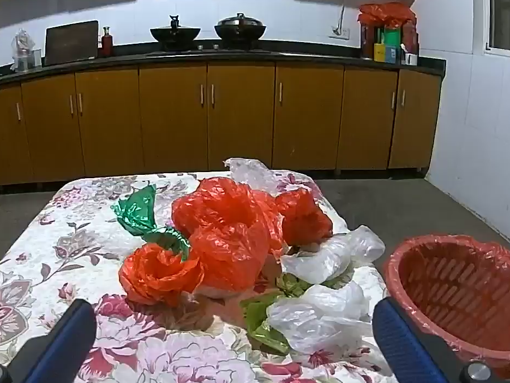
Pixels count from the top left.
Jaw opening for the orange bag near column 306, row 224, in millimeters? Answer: ~55 millimeters.
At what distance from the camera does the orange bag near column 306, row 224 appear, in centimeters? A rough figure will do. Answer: ~42 centimeters.
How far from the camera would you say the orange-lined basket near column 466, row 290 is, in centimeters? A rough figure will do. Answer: ~49 centimeters.
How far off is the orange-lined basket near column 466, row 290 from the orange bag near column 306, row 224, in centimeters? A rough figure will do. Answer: ~36 centimeters.
